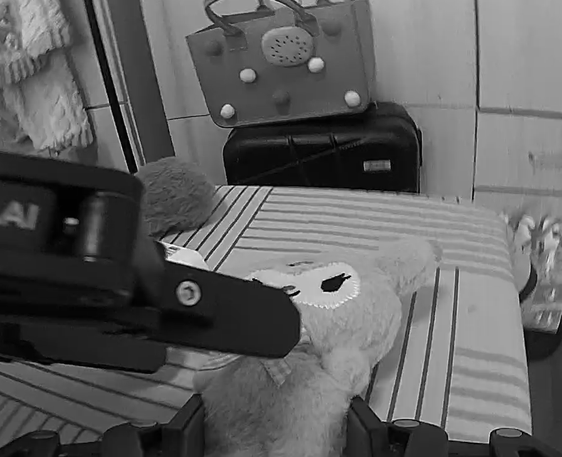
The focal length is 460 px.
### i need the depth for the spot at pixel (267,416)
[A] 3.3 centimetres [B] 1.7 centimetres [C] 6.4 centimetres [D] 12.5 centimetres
[D]

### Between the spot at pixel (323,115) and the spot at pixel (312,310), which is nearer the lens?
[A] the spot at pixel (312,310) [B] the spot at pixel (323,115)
[A]

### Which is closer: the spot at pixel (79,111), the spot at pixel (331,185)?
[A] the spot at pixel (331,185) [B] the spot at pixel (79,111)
[A]

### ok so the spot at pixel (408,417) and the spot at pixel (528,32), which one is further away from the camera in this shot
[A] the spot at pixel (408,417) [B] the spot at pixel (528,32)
[B]

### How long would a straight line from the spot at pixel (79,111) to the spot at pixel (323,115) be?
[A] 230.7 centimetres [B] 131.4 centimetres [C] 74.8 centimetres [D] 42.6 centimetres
[C]

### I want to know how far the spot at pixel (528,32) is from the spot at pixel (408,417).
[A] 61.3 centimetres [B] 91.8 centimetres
[B]

